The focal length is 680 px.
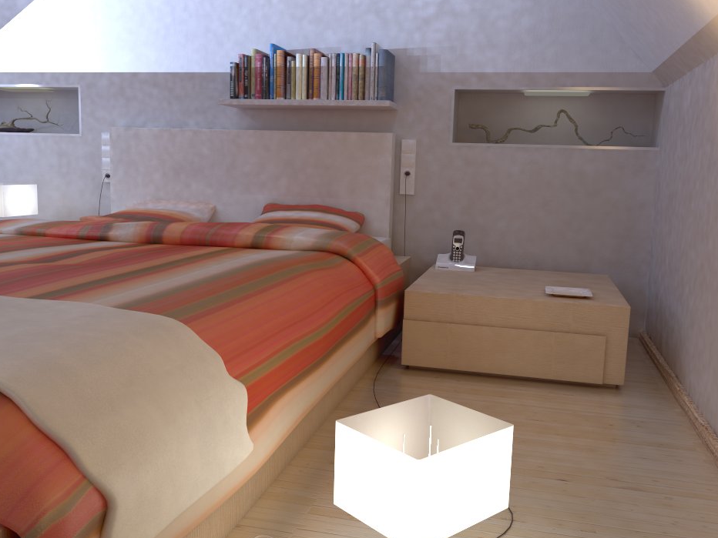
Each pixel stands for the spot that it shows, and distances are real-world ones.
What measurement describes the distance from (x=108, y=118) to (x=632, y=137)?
2.95 m

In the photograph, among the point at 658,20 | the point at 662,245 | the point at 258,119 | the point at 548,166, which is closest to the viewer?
the point at 658,20

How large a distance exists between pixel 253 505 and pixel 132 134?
9.16 feet

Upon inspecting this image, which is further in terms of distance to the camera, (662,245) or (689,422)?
(662,245)

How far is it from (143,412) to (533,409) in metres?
1.61

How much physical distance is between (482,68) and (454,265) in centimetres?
102

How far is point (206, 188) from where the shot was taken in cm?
381

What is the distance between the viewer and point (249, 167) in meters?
3.72

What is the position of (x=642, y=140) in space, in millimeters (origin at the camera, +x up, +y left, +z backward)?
(680, -1502, -3582)

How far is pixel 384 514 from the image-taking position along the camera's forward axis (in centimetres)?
121

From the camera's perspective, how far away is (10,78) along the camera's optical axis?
4.14m

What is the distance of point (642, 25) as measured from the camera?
2825 mm

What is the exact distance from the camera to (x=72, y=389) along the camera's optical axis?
3.35ft

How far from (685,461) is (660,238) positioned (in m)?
1.44

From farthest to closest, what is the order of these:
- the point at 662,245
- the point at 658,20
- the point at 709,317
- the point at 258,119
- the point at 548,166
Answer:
1. the point at 258,119
2. the point at 548,166
3. the point at 662,245
4. the point at 658,20
5. the point at 709,317

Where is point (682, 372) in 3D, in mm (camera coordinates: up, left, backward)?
(-387, -1204, -2518)

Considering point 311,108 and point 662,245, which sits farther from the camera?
point 311,108

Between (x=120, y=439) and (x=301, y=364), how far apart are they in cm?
75

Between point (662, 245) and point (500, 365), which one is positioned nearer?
point (500, 365)

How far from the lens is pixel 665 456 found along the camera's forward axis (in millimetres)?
1987

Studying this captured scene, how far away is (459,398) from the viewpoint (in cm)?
245

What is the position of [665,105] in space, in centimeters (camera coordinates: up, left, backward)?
(78, -146, -321)

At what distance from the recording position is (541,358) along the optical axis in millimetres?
2629
